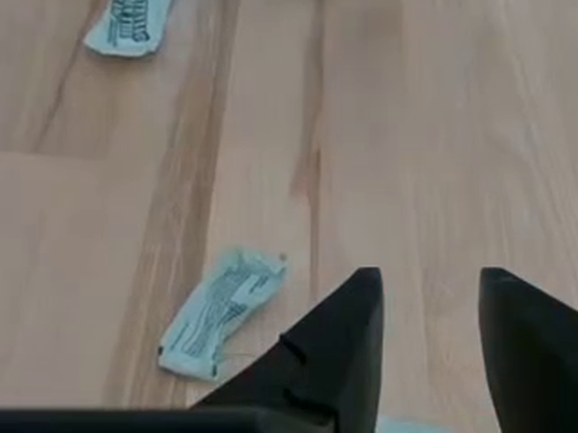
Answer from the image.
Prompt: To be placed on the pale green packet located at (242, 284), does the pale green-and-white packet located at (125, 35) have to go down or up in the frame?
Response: down

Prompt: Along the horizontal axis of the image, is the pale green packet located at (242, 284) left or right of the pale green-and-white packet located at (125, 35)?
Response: right

